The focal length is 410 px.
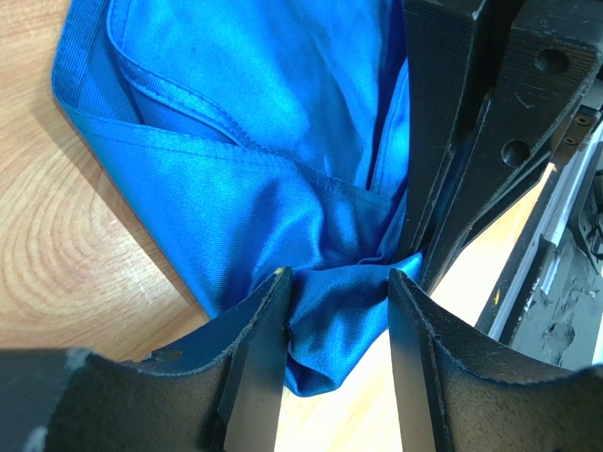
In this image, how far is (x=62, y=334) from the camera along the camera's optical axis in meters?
0.12

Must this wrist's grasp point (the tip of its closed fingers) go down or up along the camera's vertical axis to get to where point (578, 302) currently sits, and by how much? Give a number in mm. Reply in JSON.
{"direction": "down", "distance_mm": 50}

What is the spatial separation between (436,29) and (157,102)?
9.4 centimetres

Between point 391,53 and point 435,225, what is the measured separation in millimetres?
105

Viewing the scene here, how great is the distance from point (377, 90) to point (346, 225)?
0.246 feet

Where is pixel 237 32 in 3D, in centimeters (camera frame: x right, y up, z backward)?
(-2.5, 7.6, -16.3)

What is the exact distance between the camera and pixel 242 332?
0.295 feet

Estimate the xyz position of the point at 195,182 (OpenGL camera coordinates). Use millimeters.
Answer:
(-34, 14, -136)

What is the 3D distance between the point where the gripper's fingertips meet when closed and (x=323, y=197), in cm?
4.1

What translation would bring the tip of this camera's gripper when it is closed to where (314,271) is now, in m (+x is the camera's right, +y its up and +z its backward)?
(-0.009, 0.004, -0.002)

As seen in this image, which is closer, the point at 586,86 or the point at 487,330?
the point at 586,86

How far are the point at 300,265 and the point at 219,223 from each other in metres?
0.04

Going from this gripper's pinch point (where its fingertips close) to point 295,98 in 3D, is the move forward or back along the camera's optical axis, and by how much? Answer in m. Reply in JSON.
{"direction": "forward", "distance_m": 0.029}

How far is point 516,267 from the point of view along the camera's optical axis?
0.995ft

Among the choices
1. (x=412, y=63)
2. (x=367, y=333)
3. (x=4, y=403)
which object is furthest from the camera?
(x=367, y=333)

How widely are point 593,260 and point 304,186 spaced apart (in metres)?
0.36

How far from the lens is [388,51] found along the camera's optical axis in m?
0.21

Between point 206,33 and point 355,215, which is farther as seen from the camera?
point 355,215

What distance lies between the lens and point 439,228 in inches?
5.93

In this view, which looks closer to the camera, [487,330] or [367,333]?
[367,333]

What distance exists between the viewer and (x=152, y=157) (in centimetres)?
12.9

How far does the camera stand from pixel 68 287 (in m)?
0.13

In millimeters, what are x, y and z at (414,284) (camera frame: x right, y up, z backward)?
(35, -18, -124)

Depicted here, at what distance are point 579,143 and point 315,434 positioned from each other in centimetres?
15.7

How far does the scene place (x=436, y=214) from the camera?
0.15 metres

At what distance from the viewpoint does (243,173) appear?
0.15 meters

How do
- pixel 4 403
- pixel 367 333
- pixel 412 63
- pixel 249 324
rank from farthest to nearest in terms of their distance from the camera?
pixel 367 333, pixel 412 63, pixel 249 324, pixel 4 403
